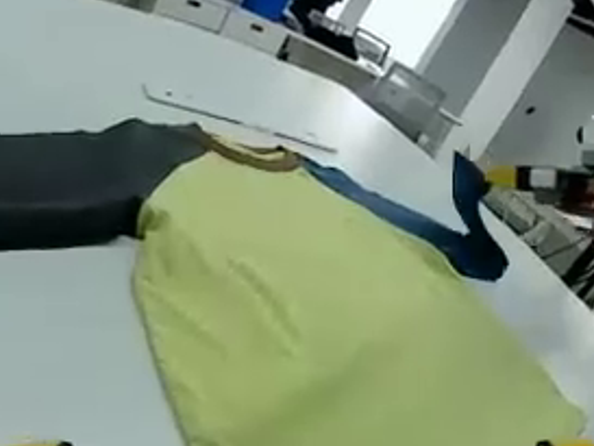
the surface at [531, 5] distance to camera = 146.6 inches
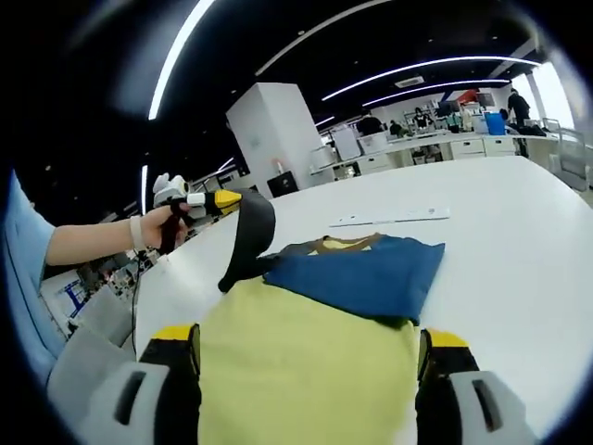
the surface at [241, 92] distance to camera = 98.2 inches
